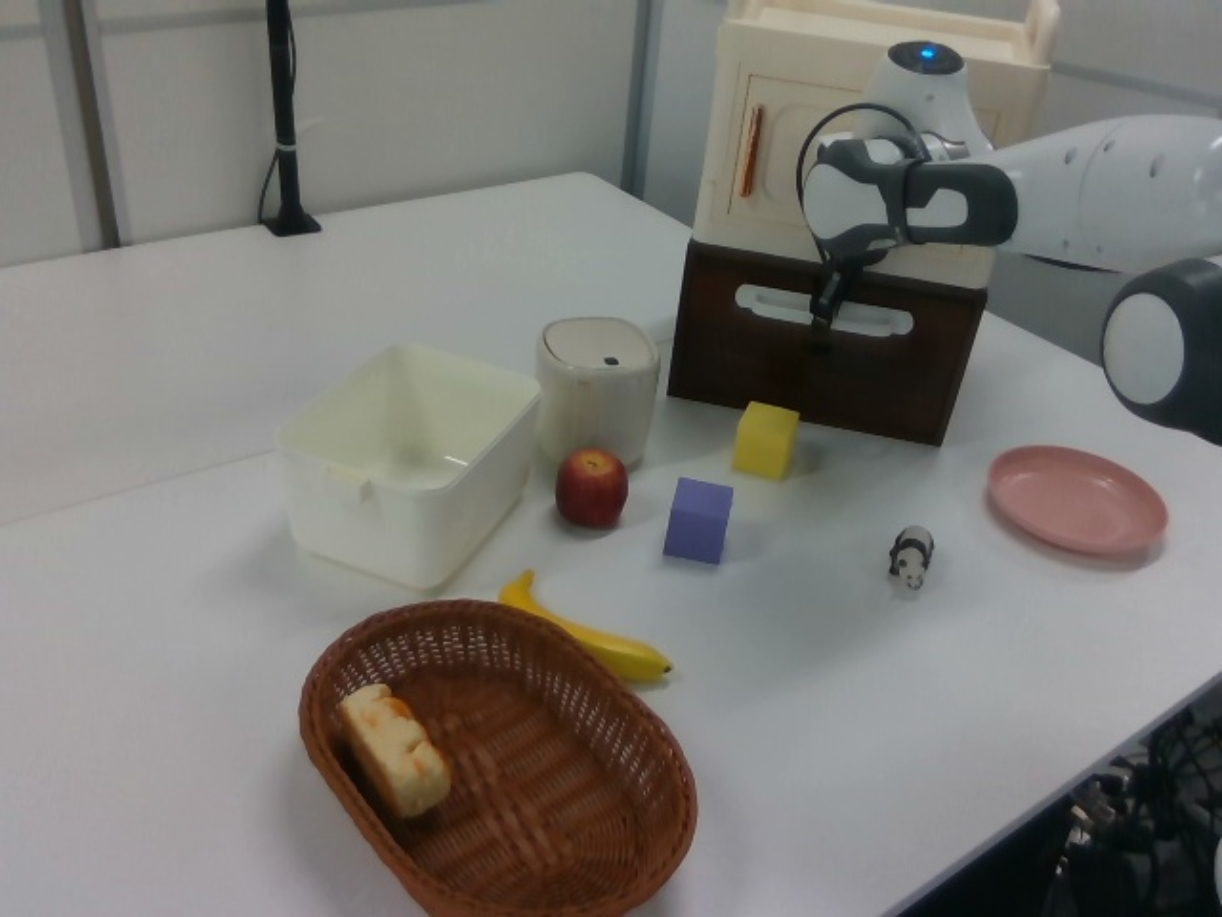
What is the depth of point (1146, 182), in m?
0.757
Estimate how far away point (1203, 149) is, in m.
0.731
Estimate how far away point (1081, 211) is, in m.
0.810
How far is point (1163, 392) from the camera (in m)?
0.691
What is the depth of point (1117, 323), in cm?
71.7
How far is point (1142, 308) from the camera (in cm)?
69.8
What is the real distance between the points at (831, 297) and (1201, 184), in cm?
52.5
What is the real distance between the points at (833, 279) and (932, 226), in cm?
32.1
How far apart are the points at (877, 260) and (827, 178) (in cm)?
22.6
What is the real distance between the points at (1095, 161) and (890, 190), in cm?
18.1
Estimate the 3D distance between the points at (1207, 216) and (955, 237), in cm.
20.2
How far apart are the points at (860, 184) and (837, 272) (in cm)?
25.6
